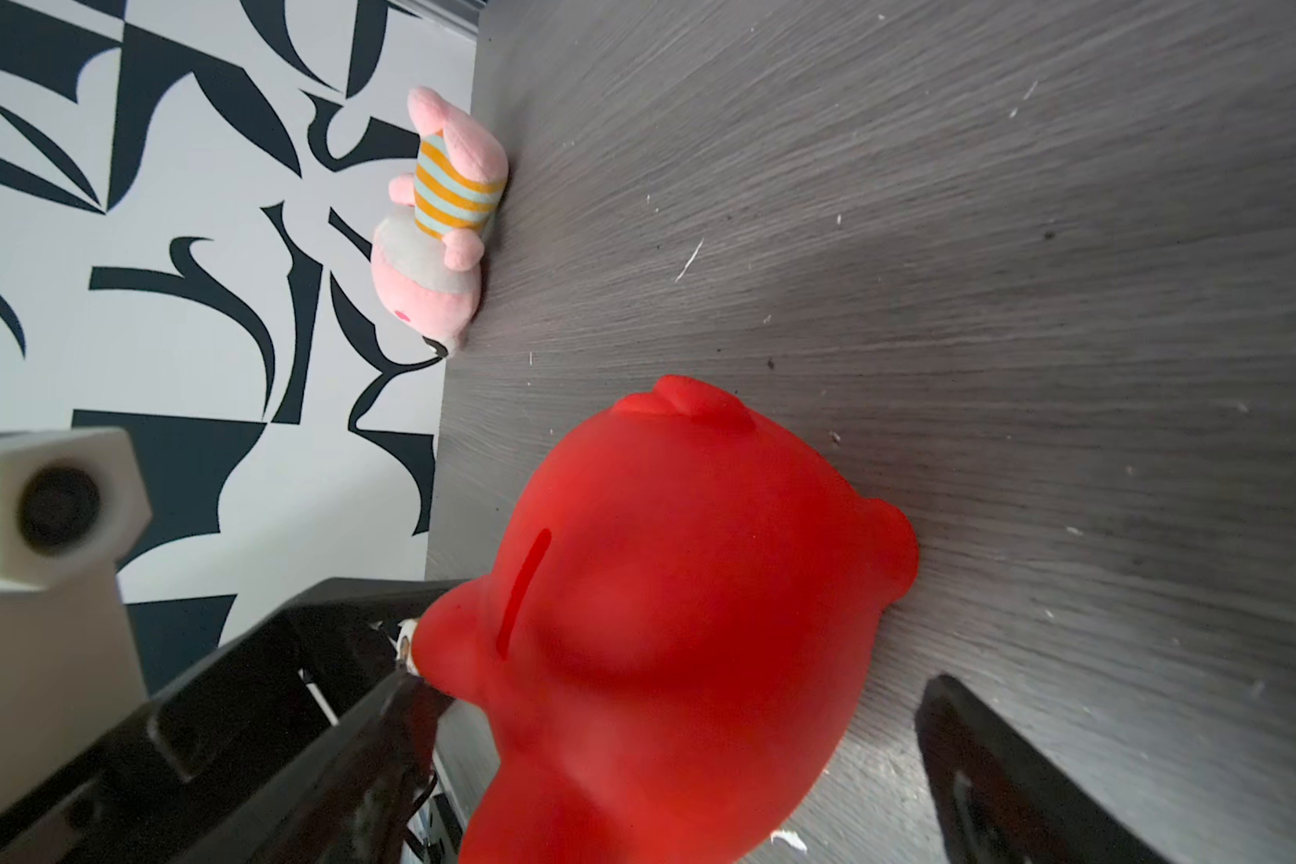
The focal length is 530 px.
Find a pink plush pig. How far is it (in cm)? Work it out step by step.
Pixel: (425, 257)
Edges: (412, 327), (462, 111)
Span in pixels = sqrt((462 - 412)**2 + (327 - 111)**2) = 222 px
True span ~ 19.0 cm
Distance = focal length * true span / span in pixels = 530 * 19.0 / 222 = 45.4 cm
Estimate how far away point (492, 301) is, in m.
0.514
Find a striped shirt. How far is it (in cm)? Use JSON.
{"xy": [456, 202], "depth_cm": 45.1}
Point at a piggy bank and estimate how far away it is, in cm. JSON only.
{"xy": [655, 646], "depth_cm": 10.2}
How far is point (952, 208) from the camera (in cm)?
15.3
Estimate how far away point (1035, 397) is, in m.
0.131
